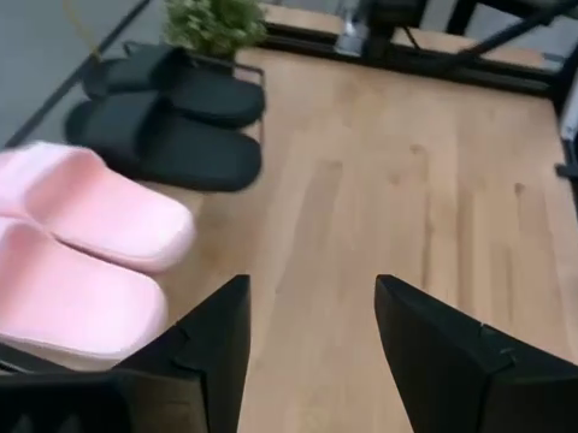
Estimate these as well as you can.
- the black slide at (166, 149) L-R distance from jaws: Left: 0.133 meters
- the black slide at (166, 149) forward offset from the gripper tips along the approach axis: 0.330 meters
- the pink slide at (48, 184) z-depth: 0.365 meters
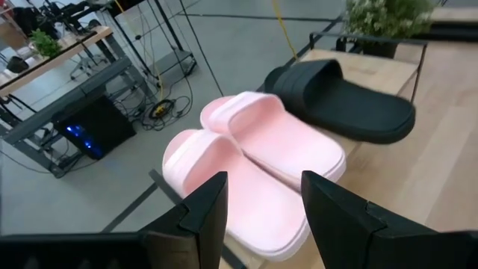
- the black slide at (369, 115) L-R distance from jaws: Right: 0.151 meters
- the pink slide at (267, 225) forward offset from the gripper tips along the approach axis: 0.103 meters
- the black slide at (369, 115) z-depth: 0.303 meters
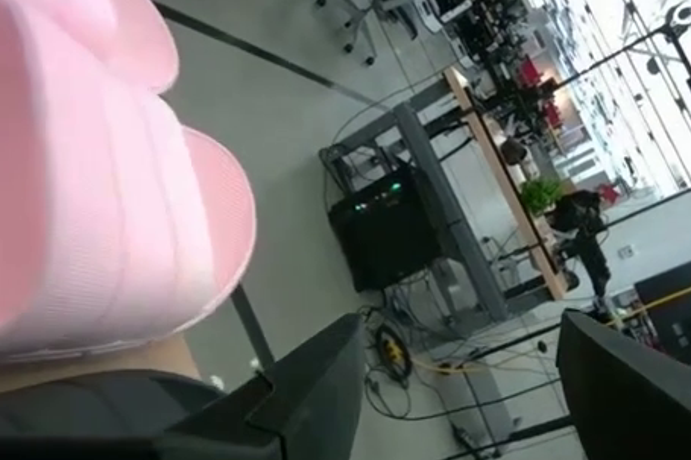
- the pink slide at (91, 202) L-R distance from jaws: Left: 0.093 meters
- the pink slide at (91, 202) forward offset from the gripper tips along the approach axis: 0.025 meters
